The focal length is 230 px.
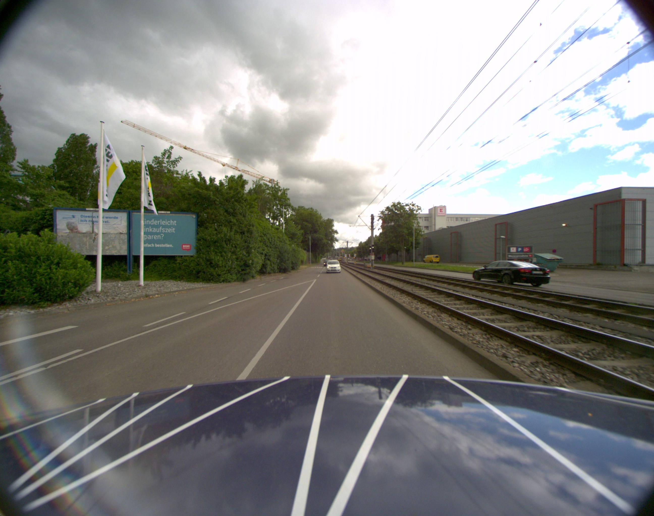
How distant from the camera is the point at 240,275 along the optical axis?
53.0ft

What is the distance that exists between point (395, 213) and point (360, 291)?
150 feet

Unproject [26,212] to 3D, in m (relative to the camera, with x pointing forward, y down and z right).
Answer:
(16.32, -3.44, -21.48)

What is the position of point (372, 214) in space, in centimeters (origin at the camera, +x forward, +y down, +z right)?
(3046, -619, 588)

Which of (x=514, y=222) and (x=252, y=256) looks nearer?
(x=252, y=256)

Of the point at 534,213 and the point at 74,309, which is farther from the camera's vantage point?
the point at 534,213

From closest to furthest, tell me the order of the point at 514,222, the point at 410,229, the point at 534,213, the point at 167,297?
1. the point at 167,297
2. the point at 534,213
3. the point at 514,222
4. the point at 410,229

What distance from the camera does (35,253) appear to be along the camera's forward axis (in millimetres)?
6696

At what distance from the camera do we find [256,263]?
56.0ft

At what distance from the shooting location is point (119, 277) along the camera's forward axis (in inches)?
563

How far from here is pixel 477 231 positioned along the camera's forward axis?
49.3 meters

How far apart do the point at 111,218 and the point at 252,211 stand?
991 centimetres

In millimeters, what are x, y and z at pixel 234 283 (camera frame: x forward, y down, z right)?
(15545, 1540, -6378)

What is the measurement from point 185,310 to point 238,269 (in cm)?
777

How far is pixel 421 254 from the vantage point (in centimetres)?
7663

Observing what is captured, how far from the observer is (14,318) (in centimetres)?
625

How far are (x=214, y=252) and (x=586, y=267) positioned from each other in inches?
1627

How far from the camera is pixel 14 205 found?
15449 mm

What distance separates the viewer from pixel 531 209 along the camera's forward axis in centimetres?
3696

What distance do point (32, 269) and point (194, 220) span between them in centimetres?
862

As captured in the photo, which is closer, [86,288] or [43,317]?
[43,317]

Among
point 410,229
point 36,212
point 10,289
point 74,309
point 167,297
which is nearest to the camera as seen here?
point 10,289

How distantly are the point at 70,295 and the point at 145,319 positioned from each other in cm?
290
